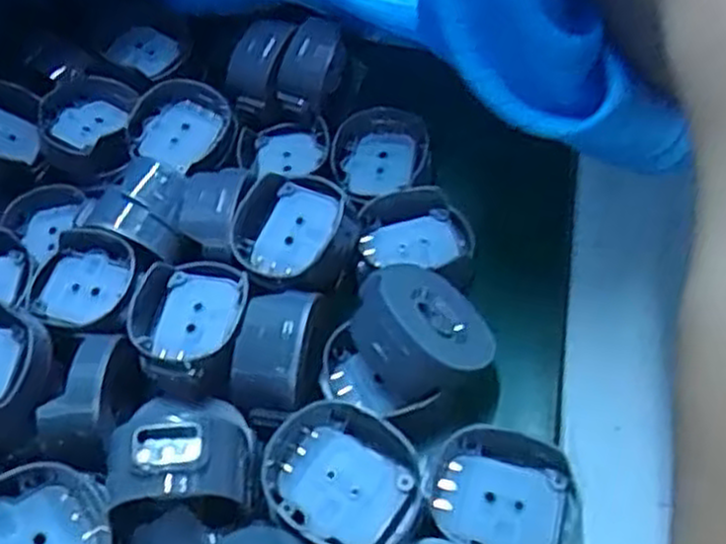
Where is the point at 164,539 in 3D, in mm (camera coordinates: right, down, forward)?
(-34, 46, 136)

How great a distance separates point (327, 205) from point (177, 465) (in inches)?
2.91

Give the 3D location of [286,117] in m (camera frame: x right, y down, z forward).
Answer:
(-0.021, -0.043, 0.216)

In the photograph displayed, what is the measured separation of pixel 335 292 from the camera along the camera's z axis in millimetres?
182

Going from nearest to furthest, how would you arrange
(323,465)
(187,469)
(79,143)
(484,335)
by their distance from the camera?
(187,469) < (323,465) < (484,335) < (79,143)

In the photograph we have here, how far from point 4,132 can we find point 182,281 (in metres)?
0.08

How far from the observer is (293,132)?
21.6 centimetres

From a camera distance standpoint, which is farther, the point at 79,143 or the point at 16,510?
the point at 79,143

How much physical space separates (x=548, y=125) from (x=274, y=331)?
0.218 feet

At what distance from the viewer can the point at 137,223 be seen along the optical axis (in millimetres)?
180

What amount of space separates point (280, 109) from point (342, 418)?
9.9cm

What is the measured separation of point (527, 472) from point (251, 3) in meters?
0.14

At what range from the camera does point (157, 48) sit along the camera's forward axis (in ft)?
0.72

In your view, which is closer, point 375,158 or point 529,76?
point 529,76

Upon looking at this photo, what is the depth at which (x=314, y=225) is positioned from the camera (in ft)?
0.59

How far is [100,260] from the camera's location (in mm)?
180

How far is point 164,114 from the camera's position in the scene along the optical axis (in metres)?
0.21

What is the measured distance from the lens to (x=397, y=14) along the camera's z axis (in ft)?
0.58

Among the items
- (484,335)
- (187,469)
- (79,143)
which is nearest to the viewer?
(187,469)

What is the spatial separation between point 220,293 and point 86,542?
0.187 ft

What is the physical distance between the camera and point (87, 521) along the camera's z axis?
0.14 metres

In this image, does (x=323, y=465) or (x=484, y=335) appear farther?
(x=484, y=335)

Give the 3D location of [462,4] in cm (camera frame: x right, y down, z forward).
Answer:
(1.7, -4.6, 13.5)
